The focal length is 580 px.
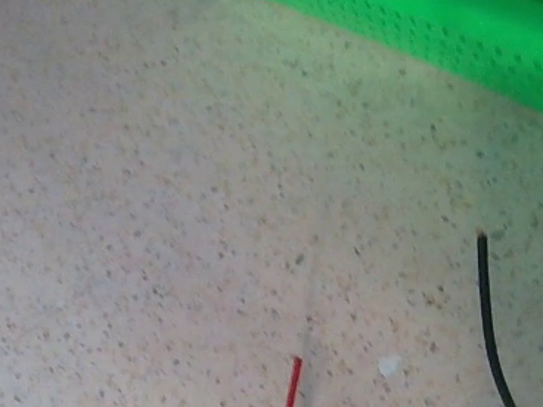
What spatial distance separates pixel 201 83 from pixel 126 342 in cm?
15.5

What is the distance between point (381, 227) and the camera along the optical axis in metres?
0.27

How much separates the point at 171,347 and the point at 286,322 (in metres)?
0.06

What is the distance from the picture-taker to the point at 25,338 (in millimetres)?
307

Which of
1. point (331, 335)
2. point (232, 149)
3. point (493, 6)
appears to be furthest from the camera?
point (232, 149)

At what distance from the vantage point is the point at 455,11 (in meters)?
0.18

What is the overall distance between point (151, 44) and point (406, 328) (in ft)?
0.78

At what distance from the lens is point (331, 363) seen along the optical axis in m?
0.25

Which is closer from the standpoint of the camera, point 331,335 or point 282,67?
point 331,335

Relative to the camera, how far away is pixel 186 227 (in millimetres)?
302

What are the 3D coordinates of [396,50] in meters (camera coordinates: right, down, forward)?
(0.061, -0.076, 0.304)

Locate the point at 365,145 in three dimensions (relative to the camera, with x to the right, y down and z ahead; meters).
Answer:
(0.044, -0.027, 0.288)

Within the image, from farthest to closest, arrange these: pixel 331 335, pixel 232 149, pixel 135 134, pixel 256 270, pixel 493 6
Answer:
1. pixel 135 134
2. pixel 232 149
3. pixel 256 270
4. pixel 331 335
5. pixel 493 6

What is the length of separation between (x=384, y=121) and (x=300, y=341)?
114 millimetres

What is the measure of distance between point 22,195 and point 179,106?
116 millimetres

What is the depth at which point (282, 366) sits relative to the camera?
0.833 ft

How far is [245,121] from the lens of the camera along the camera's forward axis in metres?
0.32

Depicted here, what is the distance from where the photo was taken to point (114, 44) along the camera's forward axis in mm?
381

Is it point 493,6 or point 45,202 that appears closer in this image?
point 493,6

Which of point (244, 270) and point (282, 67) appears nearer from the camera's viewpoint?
point (244, 270)

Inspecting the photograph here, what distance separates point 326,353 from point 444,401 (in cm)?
5.1

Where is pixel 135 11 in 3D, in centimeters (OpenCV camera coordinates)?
(-9.1, -12.7, 38.8)

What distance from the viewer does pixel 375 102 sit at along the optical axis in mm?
296
